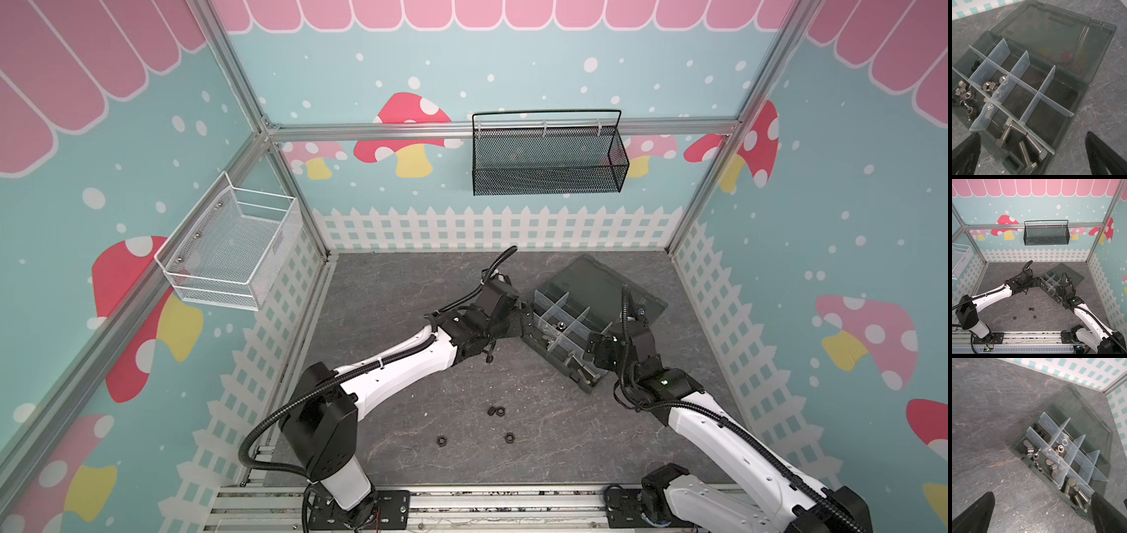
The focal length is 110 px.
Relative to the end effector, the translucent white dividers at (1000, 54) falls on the left.
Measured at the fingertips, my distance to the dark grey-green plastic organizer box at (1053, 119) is 6 in.
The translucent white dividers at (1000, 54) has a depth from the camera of 11 in.
